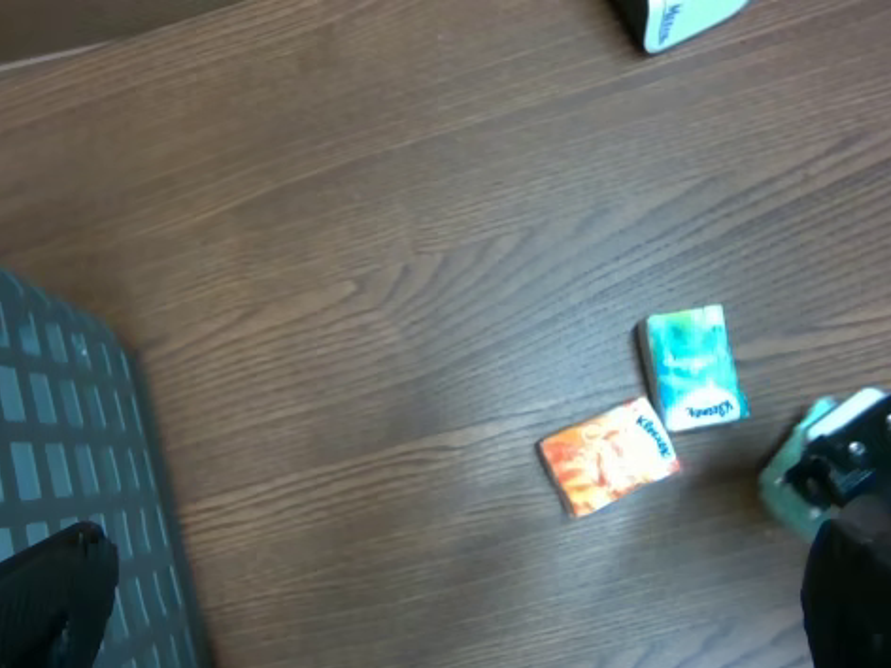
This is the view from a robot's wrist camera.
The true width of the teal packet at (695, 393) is 5.2 centimeters.
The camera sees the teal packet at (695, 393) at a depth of 37.7 centimeters.
